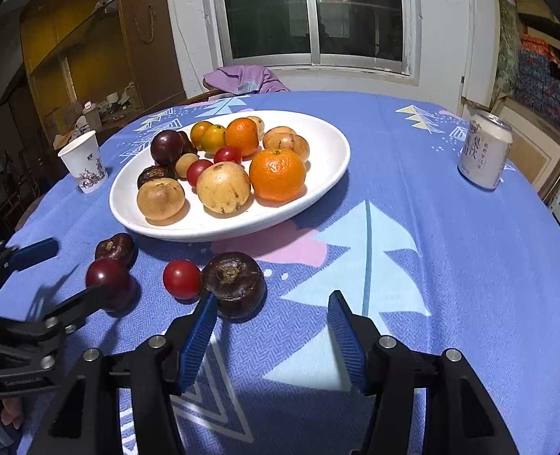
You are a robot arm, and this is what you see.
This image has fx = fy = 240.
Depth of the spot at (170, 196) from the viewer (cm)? The depth is 18.1cm.
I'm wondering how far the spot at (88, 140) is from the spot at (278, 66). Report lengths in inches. About 50.2in apart.
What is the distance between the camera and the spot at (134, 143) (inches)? 16.0in, roughly.
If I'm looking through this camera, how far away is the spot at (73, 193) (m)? Maybe 0.290m.
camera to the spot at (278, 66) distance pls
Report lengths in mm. It's 1184mm away.
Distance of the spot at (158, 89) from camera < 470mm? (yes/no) no
